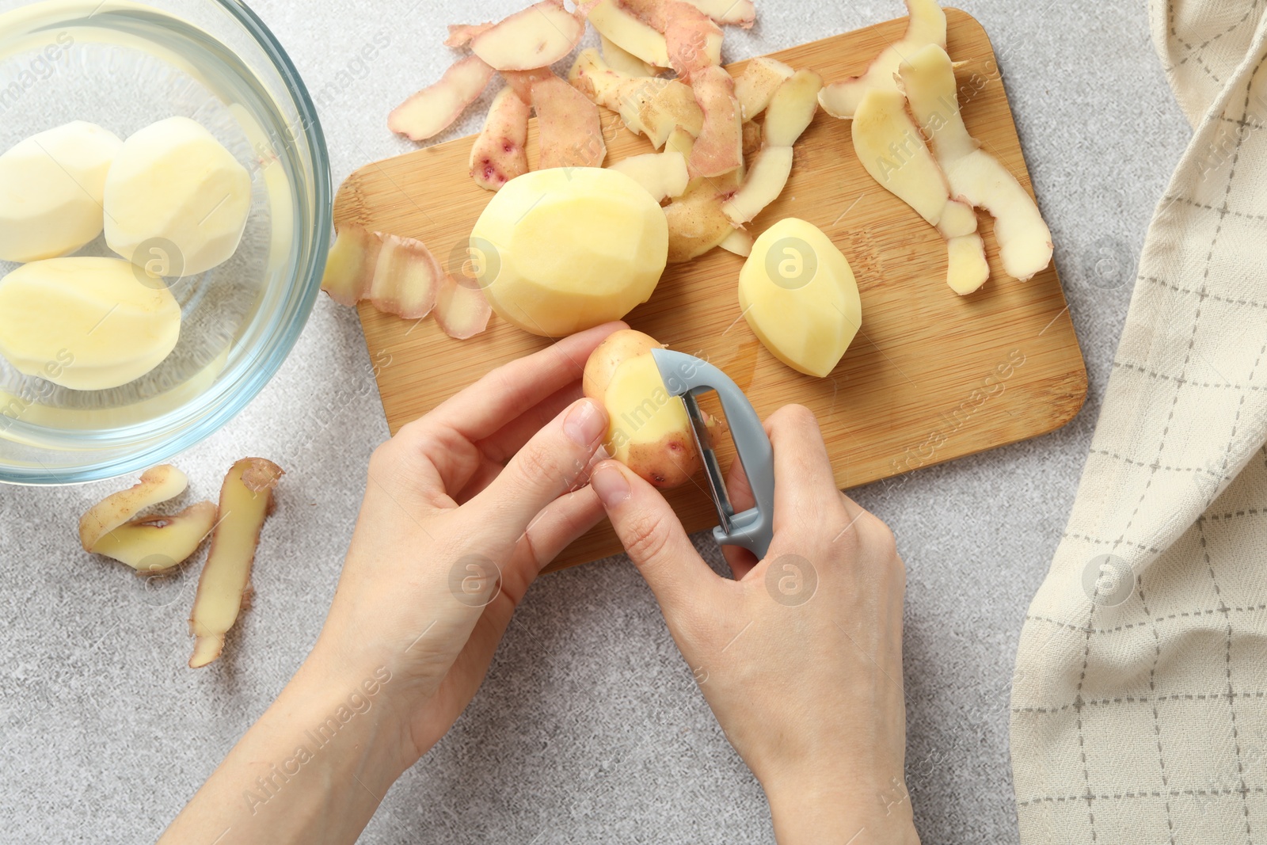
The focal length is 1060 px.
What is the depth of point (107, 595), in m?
0.451
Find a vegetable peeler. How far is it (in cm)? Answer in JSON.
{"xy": [745, 443], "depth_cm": 38.8}
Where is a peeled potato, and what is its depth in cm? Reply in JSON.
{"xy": [569, 249], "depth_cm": 40.1}
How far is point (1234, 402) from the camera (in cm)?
41.7
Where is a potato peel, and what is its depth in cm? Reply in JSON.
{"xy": [975, 166], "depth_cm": 43.8}
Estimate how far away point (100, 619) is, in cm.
45.0
